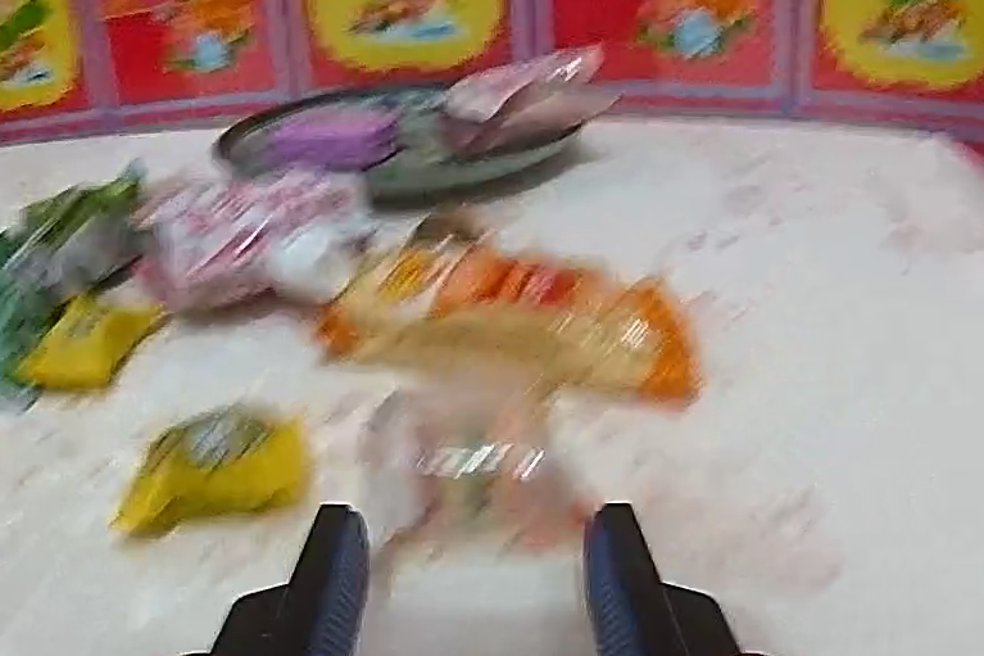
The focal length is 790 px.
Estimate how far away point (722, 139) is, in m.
0.368
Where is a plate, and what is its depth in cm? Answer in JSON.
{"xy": [417, 176], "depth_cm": 29.6}
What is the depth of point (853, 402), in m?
0.182
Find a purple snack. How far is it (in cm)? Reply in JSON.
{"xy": [347, 135], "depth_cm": 34.4}
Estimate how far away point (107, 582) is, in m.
0.148
